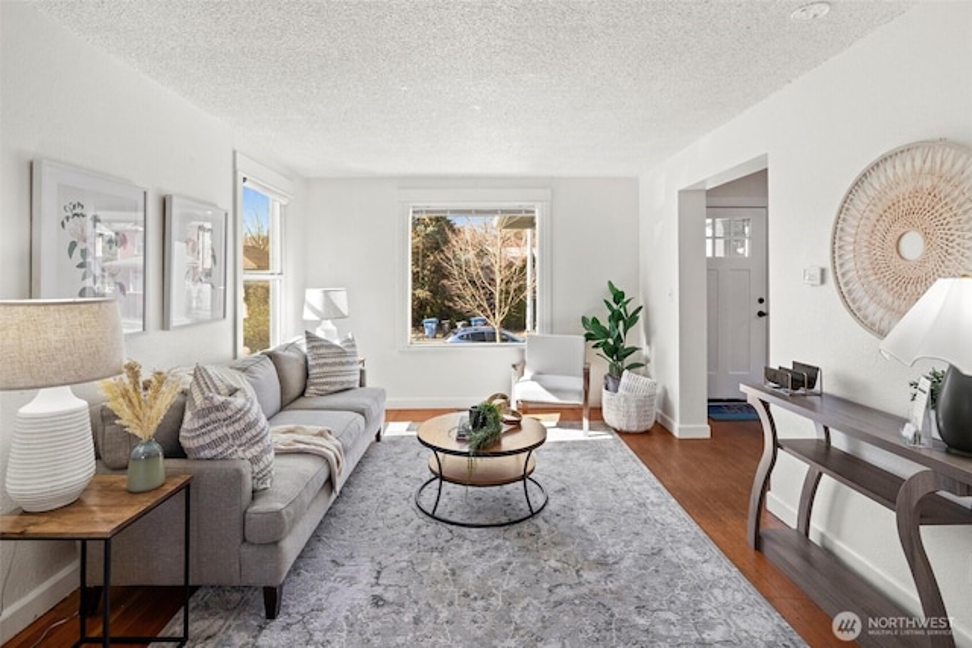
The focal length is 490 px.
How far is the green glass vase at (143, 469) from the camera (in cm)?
179.9
